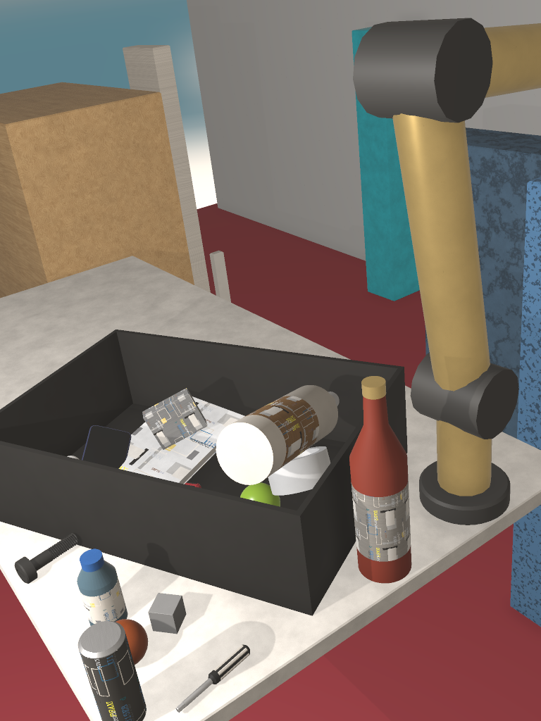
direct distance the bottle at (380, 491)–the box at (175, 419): 45.4 cm.
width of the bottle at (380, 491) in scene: 7.2 cm.
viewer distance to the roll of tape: 110.9 cm.
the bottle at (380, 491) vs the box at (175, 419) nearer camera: The bottle.
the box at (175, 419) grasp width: 8.8 cm.
